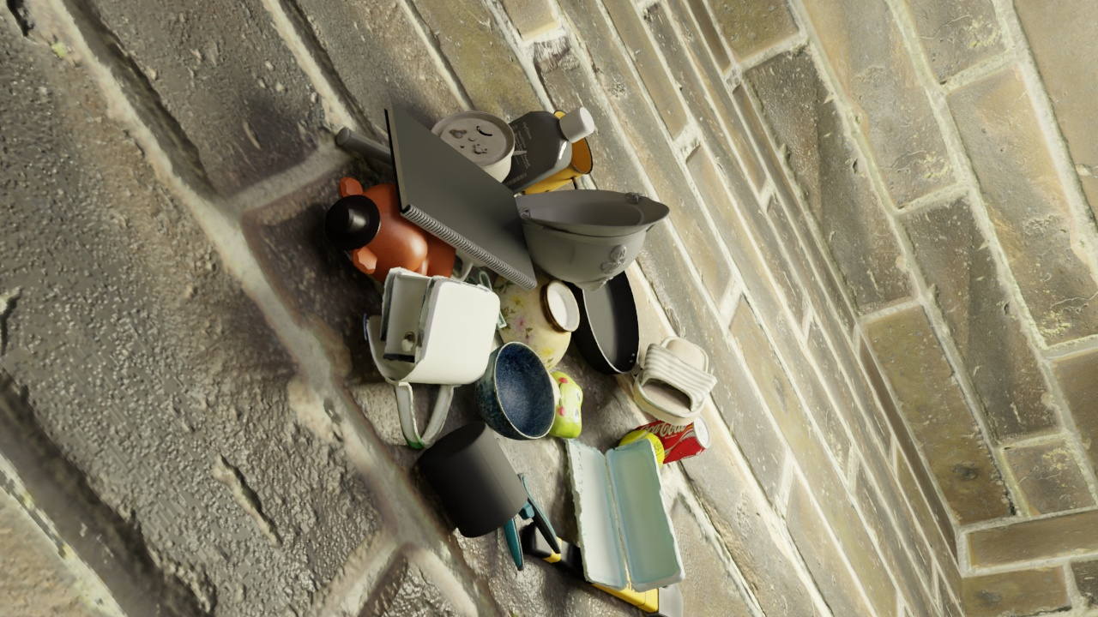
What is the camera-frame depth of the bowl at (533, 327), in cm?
102.7
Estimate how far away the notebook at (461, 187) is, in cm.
85.6
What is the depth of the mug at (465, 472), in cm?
80.9
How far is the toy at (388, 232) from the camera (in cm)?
80.8
